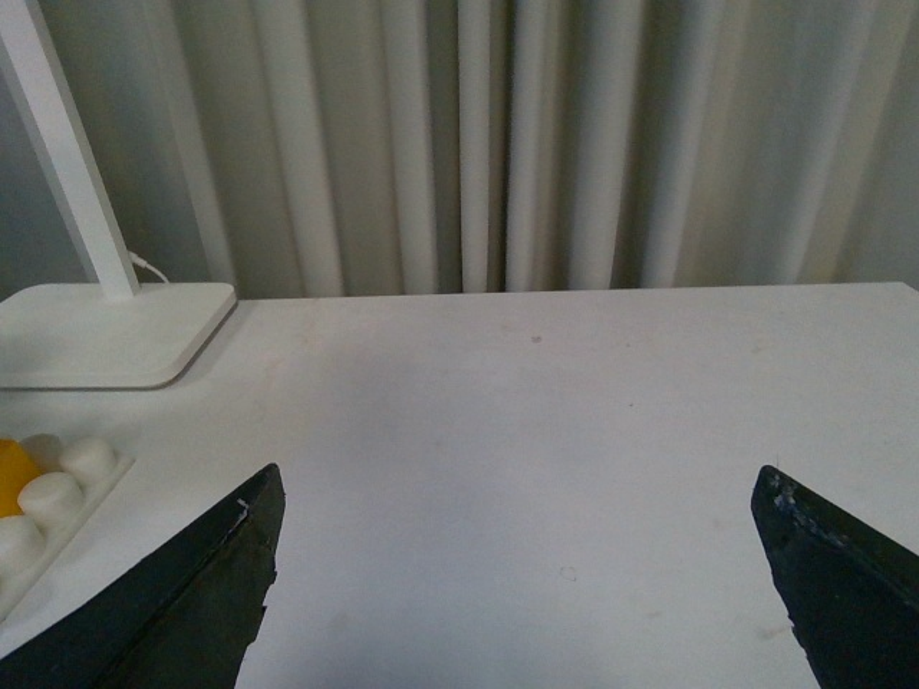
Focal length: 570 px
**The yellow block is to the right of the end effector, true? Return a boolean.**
False

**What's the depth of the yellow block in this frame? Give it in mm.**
304

